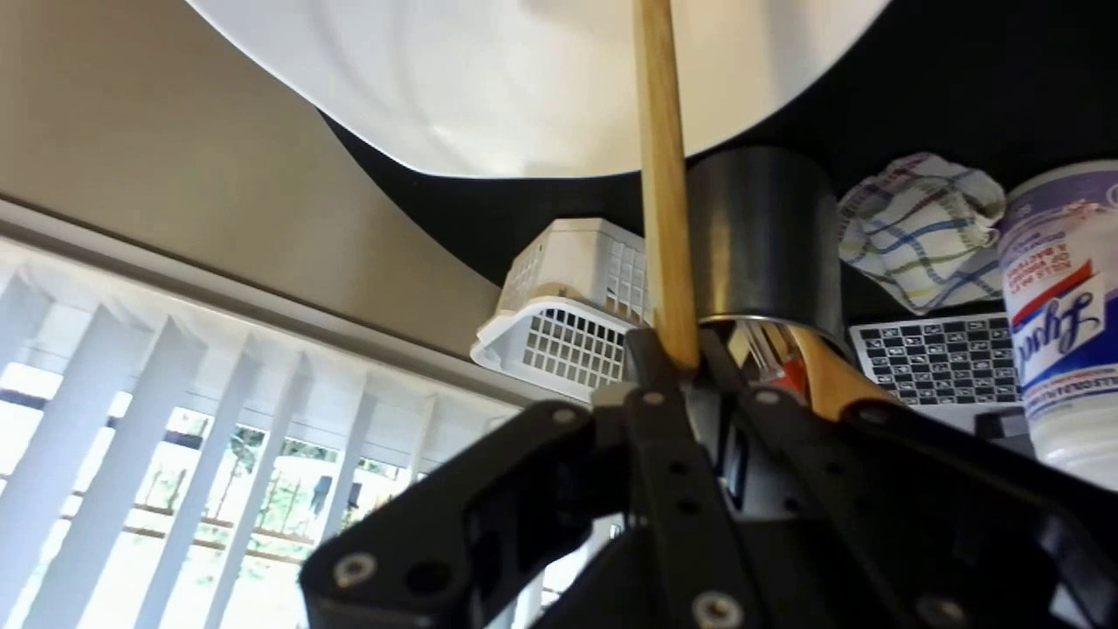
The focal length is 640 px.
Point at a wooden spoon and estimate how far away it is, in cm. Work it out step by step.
Location: (662, 158)
Edges: (642, 187), (686, 183)
Size in the image = sqrt((686 - 642)^2 + (187 - 183)^2) = 44 px
Physical size ≈ 1.1 cm
Depth = focal length * physical size / size in the image = 640 * 1.1 / 44 = 16.0 cm
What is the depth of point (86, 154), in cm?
64.0
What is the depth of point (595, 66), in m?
0.343
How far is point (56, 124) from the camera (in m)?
0.633
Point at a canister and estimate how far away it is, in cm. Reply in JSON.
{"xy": [1062, 324], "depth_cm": 42.0}
